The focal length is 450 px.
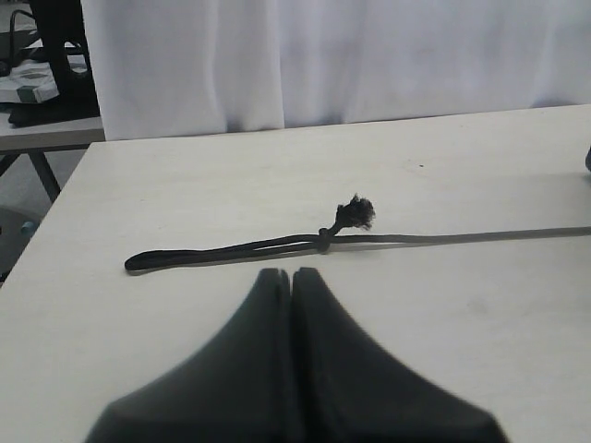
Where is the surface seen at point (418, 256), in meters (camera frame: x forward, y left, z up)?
(0.421, -0.116, -0.051)

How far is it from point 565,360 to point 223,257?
11.09 inches

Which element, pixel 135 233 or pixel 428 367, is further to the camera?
pixel 135 233

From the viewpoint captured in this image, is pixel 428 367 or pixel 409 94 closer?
pixel 428 367

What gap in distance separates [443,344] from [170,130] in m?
0.491

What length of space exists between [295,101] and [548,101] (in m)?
0.401

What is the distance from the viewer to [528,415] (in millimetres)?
286

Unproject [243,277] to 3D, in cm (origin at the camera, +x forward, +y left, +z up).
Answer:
(40.5, 4.5, -6.8)

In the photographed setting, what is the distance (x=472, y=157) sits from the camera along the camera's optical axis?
0.586 metres

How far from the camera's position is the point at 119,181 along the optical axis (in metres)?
0.565

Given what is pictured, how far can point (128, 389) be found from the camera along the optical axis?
1.035 feet

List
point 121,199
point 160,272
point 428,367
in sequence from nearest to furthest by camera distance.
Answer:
point 428,367, point 160,272, point 121,199

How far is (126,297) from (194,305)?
6.2 cm

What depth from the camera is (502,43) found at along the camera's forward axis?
2.158ft

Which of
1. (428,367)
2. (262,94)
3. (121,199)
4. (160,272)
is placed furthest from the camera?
(262,94)

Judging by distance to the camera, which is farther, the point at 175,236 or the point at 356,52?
the point at 356,52

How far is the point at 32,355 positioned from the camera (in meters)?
0.342

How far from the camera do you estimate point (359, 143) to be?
634 millimetres

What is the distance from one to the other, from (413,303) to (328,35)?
0.400m

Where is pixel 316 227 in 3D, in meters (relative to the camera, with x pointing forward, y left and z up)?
(0.467, -0.023, -0.027)

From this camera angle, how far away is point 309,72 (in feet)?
2.122

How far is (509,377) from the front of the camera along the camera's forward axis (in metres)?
0.309

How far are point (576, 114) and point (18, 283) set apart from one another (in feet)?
2.475
